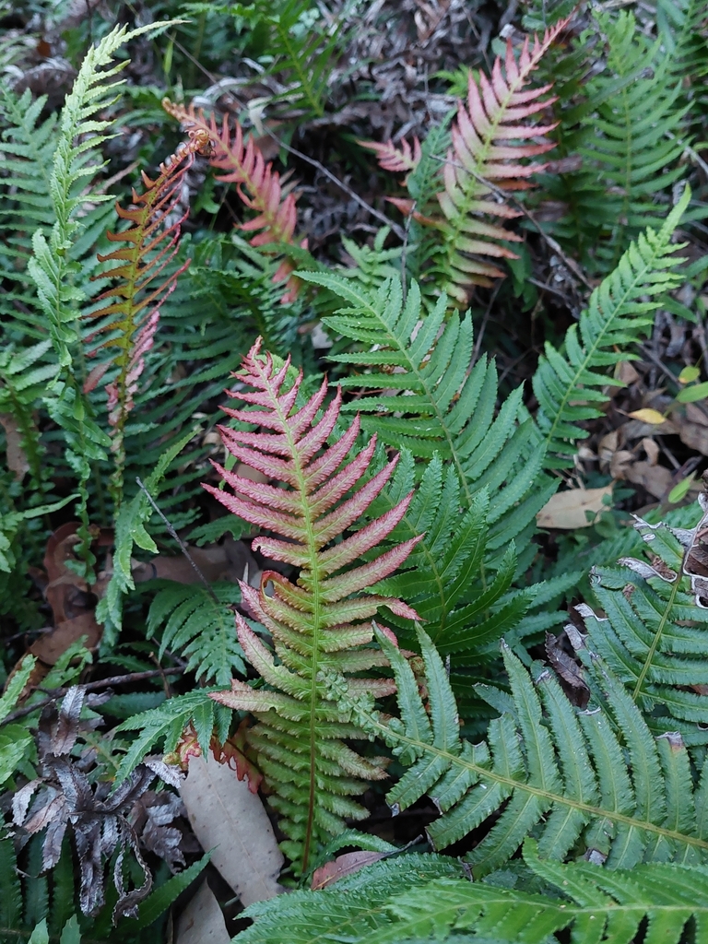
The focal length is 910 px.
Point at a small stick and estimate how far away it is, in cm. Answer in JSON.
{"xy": [180, 543], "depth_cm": 44.2}
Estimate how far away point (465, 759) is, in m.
0.35
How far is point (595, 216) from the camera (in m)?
0.58
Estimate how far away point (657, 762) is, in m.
0.35
